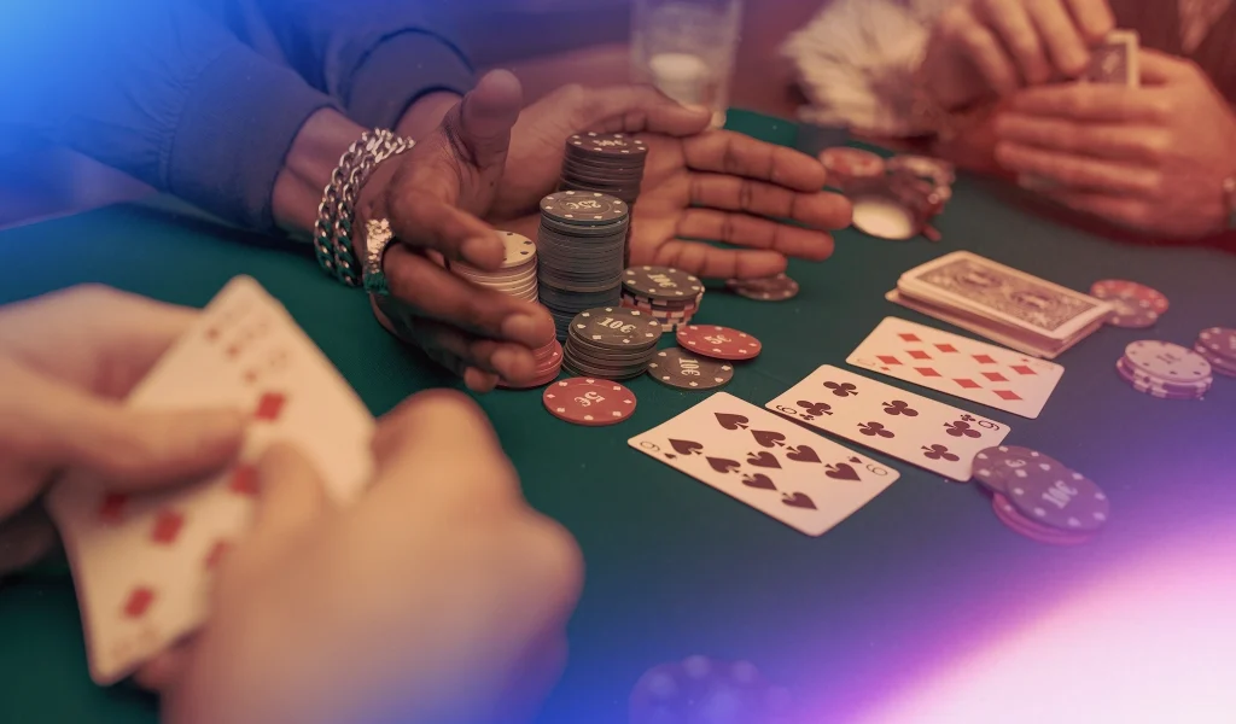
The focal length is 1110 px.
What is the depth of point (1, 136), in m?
0.25
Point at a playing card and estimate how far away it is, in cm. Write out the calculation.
Pixel: (215, 511)
Edge pixels: (89, 659), (301, 332)
Span in the image = √((301 - 89)² + (659 - 332)²) = 390 px
True span ≈ 7.9 cm
Distance from the camera = focal length × true span / span in the image = 1110 × 7.9 / 390 = 22.5 cm
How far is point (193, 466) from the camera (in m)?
0.22
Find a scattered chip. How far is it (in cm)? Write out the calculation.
Pixel: (588, 402)
Edge pixels: (542, 397), (634, 406)
Span in the image = √((634 - 542)² + (406 - 397)²) = 92 px
True span ≈ 3.8 cm
Distance from the camera = focal length × true span / span in the image = 1110 × 3.8 / 92 = 45.8 cm
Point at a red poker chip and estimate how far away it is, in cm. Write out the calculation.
Pixel: (1033, 526)
Edge pixels: (991, 507), (1088, 541)
Span in the image = √((1088 - 991)² + (541 - 507)²) = 103 px
True span ≈ 3.8 cm
Distance from the camera = focal length × true span / span in the image = 1110 × 3.8 / 103 = 41.0 cm
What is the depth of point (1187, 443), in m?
0.49
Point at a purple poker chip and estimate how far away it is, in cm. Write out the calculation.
Pixel: (1059, 497)
Edge pixels: (1006, 478), (1109, 515)
Span in the image = √((1109 - 1006)² + (515 - 478)²) = 109 px
True span ≈ 4.2 cm
Distance from the camera = focal length × true span / span in the image = 1110 × 4.2 / 109 = 42.8 cm
